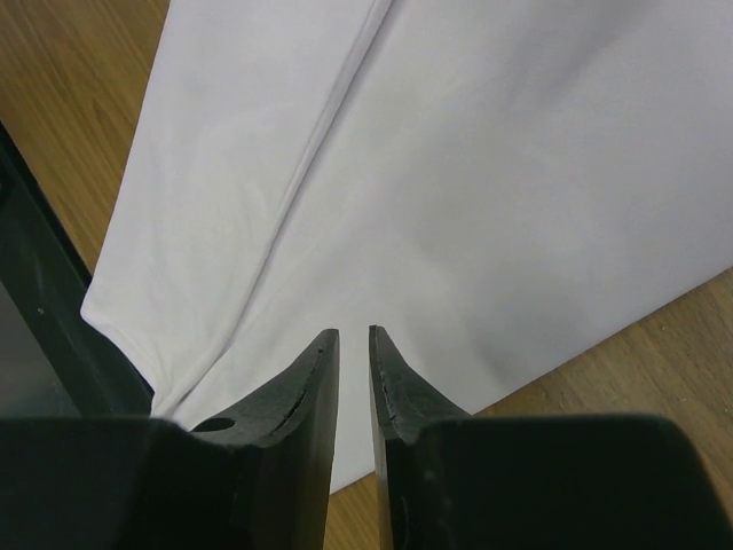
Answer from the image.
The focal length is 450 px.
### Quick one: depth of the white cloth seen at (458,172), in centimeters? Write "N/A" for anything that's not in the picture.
16.7

